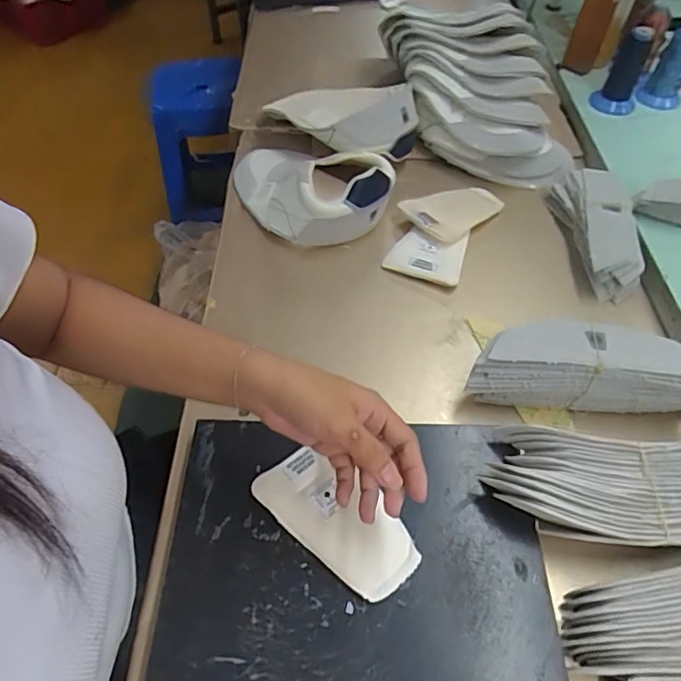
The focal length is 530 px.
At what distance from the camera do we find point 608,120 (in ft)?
2.730

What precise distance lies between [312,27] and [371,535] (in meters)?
0.994

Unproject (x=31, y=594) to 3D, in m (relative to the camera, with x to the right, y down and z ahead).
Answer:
(-0.143, 0.117, 0.245)

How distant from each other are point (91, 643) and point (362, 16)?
114.4 centimetres

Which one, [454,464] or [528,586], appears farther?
[454,464]

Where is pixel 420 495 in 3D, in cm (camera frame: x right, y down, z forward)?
(5.6, 10.9, 37.3)

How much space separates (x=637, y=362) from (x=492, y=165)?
390mm

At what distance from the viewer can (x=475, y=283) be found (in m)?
0.644

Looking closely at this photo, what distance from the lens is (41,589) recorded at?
0.818ft

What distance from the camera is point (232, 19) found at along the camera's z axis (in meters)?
2.259

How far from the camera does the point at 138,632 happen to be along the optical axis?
0.415 meters

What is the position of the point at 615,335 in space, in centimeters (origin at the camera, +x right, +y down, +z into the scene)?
(25.8, -0.5, 49.7)

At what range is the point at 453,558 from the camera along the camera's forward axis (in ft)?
1.415

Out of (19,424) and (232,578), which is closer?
(19,424)

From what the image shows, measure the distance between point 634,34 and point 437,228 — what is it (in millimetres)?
450

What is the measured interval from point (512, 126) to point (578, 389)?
40.9 cm

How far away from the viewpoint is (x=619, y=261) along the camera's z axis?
0.607m

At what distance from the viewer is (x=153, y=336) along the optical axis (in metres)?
0.409

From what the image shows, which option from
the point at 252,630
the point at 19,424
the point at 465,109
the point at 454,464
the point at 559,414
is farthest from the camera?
the point at 465,109

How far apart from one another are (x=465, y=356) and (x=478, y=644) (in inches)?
11.08

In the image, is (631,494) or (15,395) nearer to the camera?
(15,395)

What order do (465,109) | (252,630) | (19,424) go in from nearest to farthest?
1. (19,424)
2. (252,630)
3. (465,109)

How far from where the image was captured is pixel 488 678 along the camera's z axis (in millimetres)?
382
